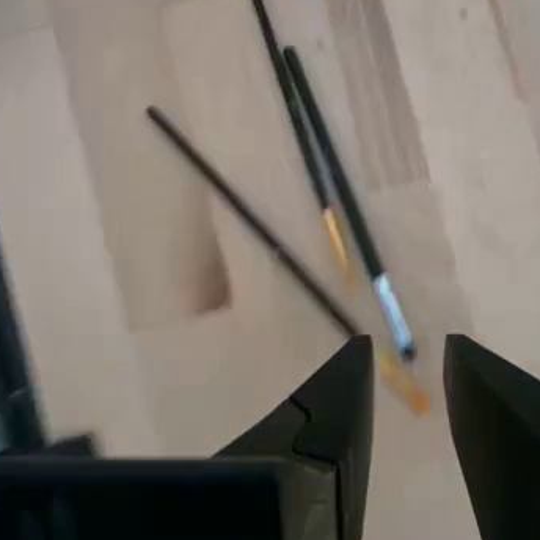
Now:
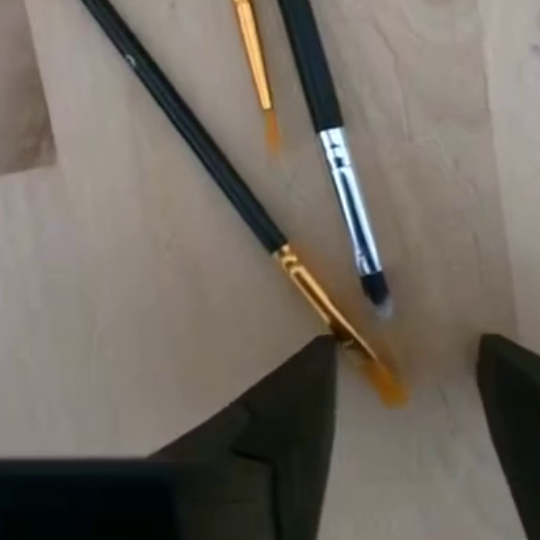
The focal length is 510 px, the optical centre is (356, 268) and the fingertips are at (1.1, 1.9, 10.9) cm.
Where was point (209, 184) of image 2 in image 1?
[318, 313]
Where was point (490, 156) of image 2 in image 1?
[457, 281]
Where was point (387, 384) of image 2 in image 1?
[417, 403]
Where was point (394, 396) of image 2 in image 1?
[421, 408]
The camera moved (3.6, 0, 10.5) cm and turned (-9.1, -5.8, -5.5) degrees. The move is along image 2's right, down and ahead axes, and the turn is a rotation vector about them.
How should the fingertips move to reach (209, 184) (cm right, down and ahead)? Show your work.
In image 1: (318, 313)
Lens distortion: small
Without the rotation = (318, 313) rotated by (9.1, 5.8, 5.5) degrees = (370, 231)
Disparity in x = 370 - 209 = 161 px
Pixels from centre = 370 - 356 = 14 px
Depth = (focal length · move right - pixels from centre · move ahead) / disparity = (510 · 3.6 - 14 · 10.5) / 161 = (1836 - 147) / 161 = 1689 / 161 = 10.5 cm
Right of the camera = (x - centre x) · depth / focal length = (209 - 356) · 10.5 / 510 = -3.0 cm
Down from the camera = (y - centre y) · depth / focal length = (184 - 268) · 10.5 / 510 = -1.7 cm
Offset = (right, down, depth) - fingertips = (-3.0, -1.7, 10.5) - (1.1, 1.9, 10.9) = (-4.1, -3.6, -0.4) cm
Between the fingers? no
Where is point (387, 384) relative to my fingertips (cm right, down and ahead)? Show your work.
In image 1: (417, 403)
Lens distortion: small
Without the rotation = (417, 403) rotated by (9.1, 5.8, 5.5) degrees = (458, 328)
Disparity in x = 458 - 387 = 71 px
Pixels from centre = 458 - 356 = 102 px
Depth = (focal length · move right - pixels from centre · move ahead) / disparity = (510 · 3.6 - 102 · 10.5) / 71 = (1836 - 1071) / 71 = 765 / 71 = 10.8 cm
Right of the camera = (x - centre x) · depth / focal length = (387 - 356) · 10.8 / 510 = 0.7 cm
Down from the camera = (y - centre y) · depth / focal length = (384 - 268) · 10.8 / 510 = 2.5 cm
Offset = (right, down, depth) - fingertips = (0.7, 2.5, 10.8) - (1.1, 1.9, 10.9) = (-0.4, 0.6, -0.1) cm
Between the fingers? yes
